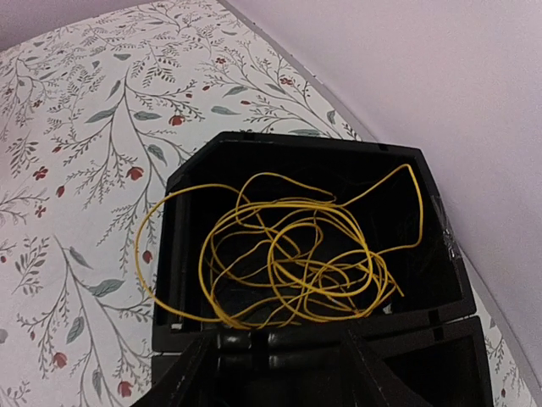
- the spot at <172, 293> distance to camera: 0.15 m
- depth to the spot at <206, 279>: 0.19 m
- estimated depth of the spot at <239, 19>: 0.43 m
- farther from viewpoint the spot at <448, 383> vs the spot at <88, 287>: the spot at <88, 287>
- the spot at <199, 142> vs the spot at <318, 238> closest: the spot at <318, 238>
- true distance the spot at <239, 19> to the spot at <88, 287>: 0.47 m
